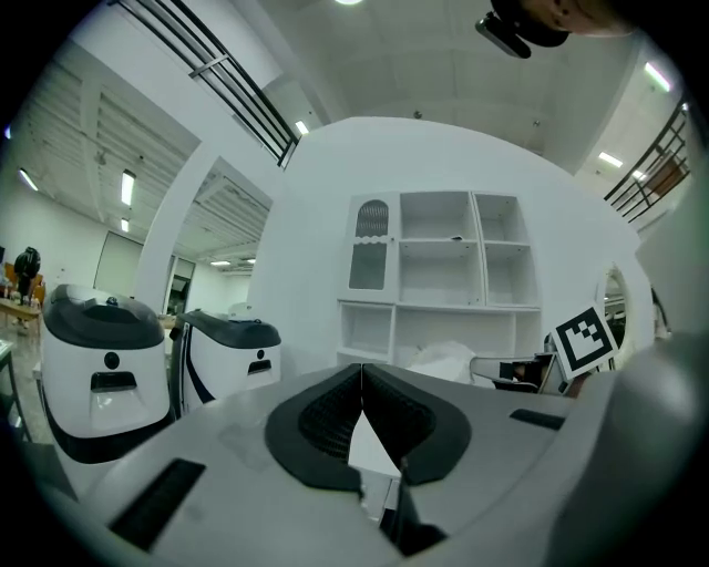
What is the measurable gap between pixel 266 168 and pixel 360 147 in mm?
1069

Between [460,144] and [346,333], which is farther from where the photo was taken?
[460,144]

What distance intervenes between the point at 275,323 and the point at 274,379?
0.500 meters

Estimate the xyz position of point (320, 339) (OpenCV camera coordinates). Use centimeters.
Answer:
(-24.7, 38.9, 110.7)

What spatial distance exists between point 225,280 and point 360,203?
240.82 inches

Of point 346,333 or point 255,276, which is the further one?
point 255,276

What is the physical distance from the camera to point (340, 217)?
1.300 meters

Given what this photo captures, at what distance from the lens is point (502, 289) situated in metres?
0.789

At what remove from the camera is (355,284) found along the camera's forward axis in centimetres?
84.0

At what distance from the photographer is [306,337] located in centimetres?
114.9

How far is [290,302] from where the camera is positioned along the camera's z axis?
1.267 metres

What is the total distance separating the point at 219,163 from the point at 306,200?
0.938m

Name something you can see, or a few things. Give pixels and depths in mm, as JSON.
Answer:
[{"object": "pack", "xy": [443, 360], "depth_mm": 234}]

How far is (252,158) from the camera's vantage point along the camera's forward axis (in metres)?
1.335

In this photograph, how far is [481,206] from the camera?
81.7 centimetres

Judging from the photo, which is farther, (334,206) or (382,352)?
(334,206)

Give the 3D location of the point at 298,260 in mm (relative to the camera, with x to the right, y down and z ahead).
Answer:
(-483, -187, 1342)

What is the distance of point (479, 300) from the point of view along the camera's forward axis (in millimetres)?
671
